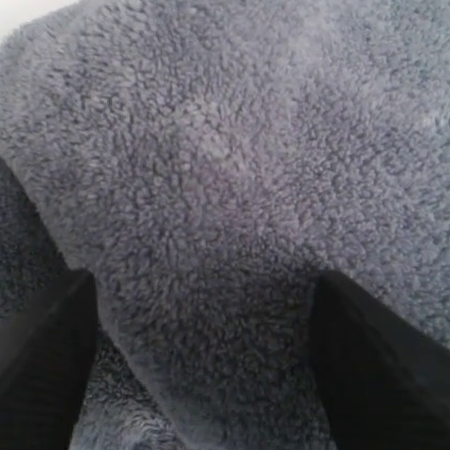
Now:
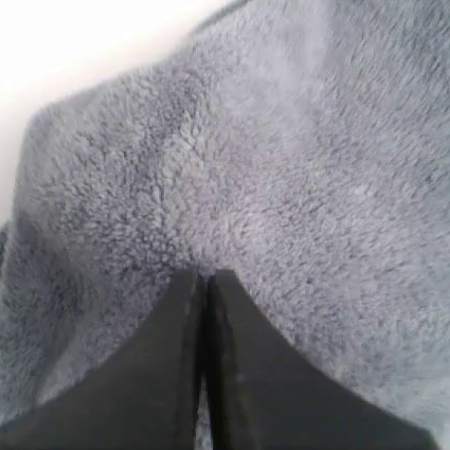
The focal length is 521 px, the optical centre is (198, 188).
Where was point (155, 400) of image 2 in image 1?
on the gripper
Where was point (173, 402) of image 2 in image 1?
on the gripper
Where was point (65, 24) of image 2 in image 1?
out of view
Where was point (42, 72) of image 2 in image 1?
out of view
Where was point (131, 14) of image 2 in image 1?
out of view
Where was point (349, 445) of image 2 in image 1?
on the gripper
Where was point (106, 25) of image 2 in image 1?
out of view
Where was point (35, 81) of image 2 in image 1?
[15, 0]
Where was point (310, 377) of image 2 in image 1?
on the gripper
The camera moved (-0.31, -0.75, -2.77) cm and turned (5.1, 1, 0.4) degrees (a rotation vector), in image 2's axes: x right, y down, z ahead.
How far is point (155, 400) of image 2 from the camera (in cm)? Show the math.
In image 1: it moves with the camera, so can't triangulate
Estimated depth ≈ 6.4 cm
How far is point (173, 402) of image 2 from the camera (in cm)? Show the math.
In image 1: it moves with the camera, so can't triangulate
Estimated depth ≈ 6.4 cm
